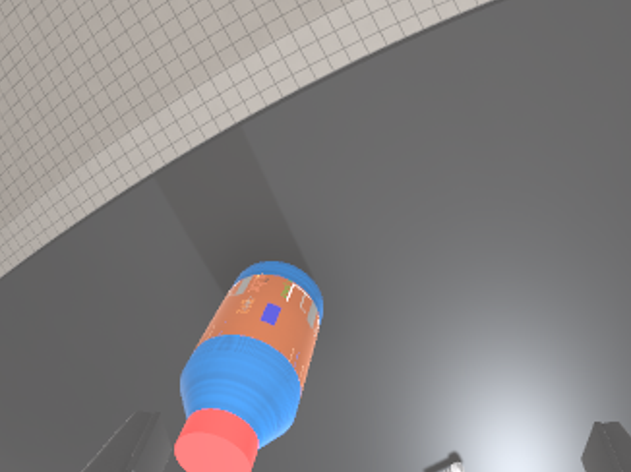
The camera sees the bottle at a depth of 0.20 m.
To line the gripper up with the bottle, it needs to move 0.05 m left.
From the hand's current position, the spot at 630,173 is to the right.
